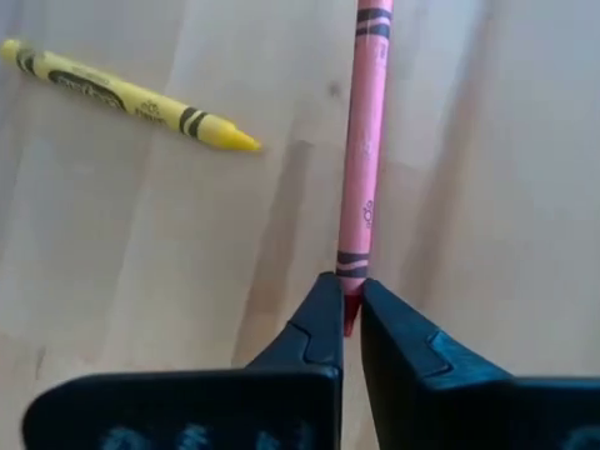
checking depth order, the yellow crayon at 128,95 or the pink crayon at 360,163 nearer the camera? pink crayon
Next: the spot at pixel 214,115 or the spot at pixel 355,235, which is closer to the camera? spot at pixel 355,235
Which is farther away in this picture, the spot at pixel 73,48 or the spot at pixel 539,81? spot at pixel 73,48
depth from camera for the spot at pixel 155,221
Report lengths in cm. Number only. 13.7
